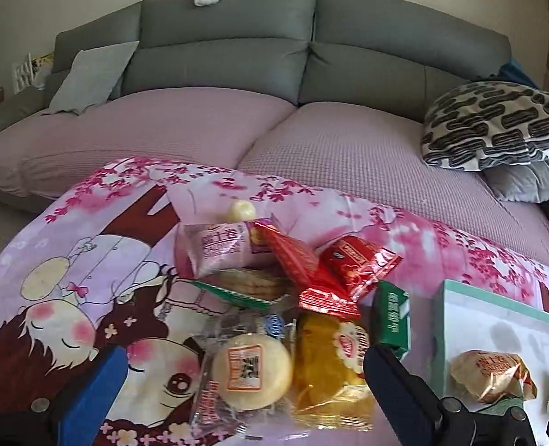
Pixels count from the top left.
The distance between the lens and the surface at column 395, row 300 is 20.6 centimeters.
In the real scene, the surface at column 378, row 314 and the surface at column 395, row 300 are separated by 2.0 centimeters, point to point.
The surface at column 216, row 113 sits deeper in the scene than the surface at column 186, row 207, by 34.9 centimeters.
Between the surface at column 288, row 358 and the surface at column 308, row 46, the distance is 100.4 centimeters.
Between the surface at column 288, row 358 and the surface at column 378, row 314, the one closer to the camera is the surface at column 288, row 358.
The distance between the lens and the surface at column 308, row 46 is 85.1 centimeters.
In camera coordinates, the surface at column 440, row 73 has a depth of 72.2 centimeters.
